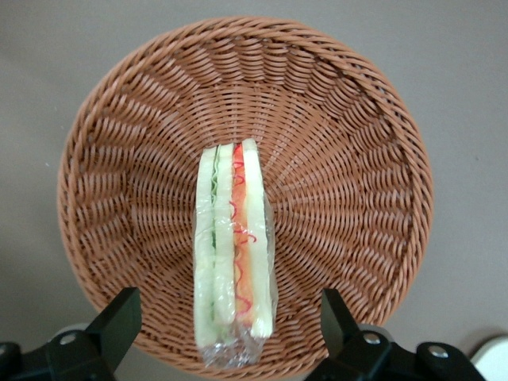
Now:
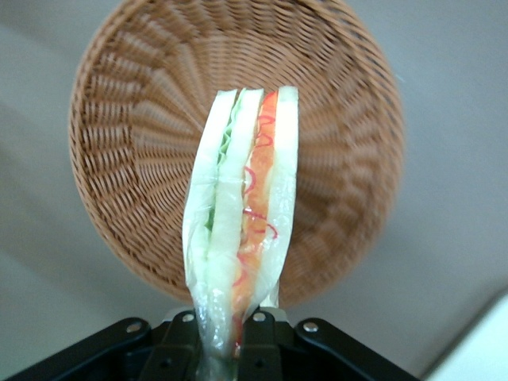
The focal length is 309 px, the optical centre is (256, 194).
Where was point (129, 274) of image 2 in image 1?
hidden
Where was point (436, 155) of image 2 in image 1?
[438, 219]
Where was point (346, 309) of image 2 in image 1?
hidden
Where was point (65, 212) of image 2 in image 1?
[28, 262]
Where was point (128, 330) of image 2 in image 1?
on the gripper
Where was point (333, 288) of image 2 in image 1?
hidden
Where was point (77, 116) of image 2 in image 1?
[73, 163]
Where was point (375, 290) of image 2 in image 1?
hidden
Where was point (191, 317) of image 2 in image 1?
on the gripper
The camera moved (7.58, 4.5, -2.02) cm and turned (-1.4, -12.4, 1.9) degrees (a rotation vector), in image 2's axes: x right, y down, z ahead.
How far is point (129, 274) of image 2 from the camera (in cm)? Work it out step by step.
In image 1: hidden, so can't triangulate
Depth by eye ≈ 36.8 cm
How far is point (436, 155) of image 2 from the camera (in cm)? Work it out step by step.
In image 1: (438, 219)
Lens distortion: small
Corrected for the turn = (438, 219) rotated by (1.4, 12.4, -1.9) degrees = (543, 207)
Shift in x = 543 - 436 = 107 px
Pixels from centre = 543 - 256 = 287 px
Depth = (focal length * move right - pixels from centre * move ahead) / shift = (309 * 7.58 - 287 * (-2.02)) / 107 = (2342.22 - (-579.74)) / 107 = 2921.96 / 107 = 27.3 cm
